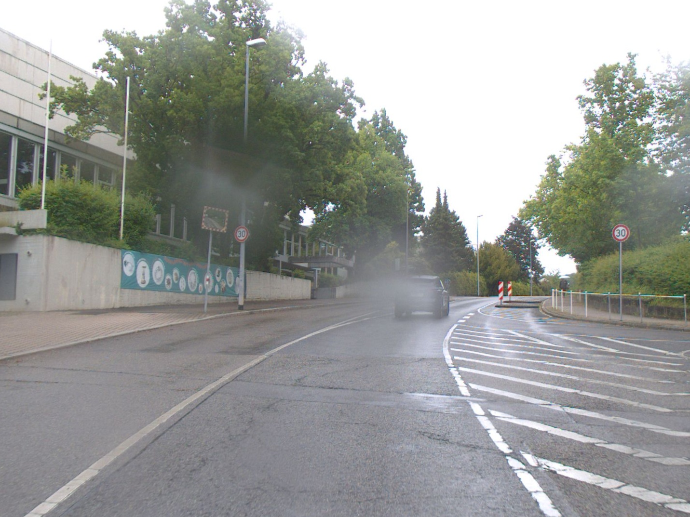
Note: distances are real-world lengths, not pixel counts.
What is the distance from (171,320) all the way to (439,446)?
1747 cm

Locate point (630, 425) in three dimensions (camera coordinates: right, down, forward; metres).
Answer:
(2.81, 1.56, 7.59)

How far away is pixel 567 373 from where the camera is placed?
38.8 feet

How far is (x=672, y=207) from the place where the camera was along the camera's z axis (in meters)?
36.8

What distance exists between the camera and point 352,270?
65.0 meters

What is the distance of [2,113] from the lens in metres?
37.4

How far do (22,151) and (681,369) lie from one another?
37.2m

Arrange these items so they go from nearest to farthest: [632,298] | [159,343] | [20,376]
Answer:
[20,376], [159,343], [632,298]

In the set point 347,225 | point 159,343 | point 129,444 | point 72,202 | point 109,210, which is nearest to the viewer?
point 129,444

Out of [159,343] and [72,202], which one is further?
[72,202]

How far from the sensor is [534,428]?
291 inches

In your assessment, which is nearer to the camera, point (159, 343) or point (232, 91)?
point (159, 343)

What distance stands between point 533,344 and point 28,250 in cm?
1754

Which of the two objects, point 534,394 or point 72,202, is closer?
point 534,394

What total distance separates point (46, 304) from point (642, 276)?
23.3m

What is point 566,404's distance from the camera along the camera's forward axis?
8.89 metres

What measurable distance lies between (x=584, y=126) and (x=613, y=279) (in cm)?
1723

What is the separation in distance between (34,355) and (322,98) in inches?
949

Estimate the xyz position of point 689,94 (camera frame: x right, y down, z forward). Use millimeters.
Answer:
(17211, -7812, 38608)

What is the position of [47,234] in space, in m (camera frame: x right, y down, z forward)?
(-9.97, -0.77, 26.36)

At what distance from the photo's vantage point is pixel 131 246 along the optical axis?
3105 centimetres

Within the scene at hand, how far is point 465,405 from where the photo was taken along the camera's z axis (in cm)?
881

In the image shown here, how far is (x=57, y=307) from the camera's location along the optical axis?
26.6m
